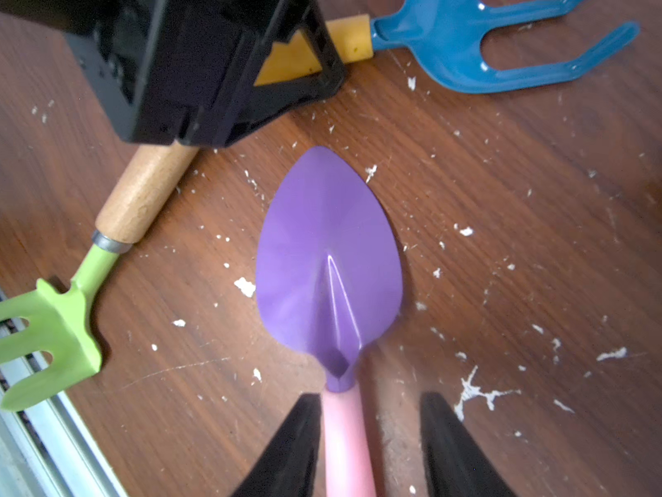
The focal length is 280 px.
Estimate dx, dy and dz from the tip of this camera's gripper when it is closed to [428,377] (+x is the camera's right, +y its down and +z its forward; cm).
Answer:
(3.8, 1.1, 4.8)

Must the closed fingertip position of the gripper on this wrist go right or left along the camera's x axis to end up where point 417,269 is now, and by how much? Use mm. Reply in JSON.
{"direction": "right", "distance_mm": 34}

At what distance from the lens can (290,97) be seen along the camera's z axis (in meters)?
0.14

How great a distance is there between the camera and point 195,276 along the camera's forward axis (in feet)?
0.60

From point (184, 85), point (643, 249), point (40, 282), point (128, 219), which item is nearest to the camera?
point (184, 85)

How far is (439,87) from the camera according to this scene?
0.494 feet

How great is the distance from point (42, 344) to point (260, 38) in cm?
22.3

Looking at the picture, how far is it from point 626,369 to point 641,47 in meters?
0.15

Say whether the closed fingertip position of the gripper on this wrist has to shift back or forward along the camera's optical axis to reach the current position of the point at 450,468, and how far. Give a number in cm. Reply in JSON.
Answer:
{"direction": "back", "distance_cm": 3.1}

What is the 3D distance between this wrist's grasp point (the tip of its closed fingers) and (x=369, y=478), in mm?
61

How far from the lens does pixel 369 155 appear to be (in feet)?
0.52

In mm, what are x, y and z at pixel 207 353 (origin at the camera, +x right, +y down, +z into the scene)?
(-74, 60, 177)

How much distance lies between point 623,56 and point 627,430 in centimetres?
17.1

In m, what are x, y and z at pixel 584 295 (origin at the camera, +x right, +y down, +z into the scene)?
(0.124, 0.021, 0.125)

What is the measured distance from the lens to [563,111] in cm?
13.3

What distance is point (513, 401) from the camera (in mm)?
130

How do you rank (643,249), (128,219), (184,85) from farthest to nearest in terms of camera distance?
(128,219) > (643,249) > (184,85)

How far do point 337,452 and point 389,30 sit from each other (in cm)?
20.2

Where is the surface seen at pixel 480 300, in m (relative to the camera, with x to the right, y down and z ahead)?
(0.078, 0.025, 0.137)

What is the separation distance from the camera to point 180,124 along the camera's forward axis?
0.10 m

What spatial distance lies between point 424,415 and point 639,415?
0.386 ft

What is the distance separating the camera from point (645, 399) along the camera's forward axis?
0.12m

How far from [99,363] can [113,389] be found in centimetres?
1.8

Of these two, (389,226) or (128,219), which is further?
(128,219)

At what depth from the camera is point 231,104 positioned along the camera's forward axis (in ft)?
0.34

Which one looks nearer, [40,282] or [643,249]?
[643,249]

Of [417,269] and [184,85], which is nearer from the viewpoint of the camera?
[184,85]
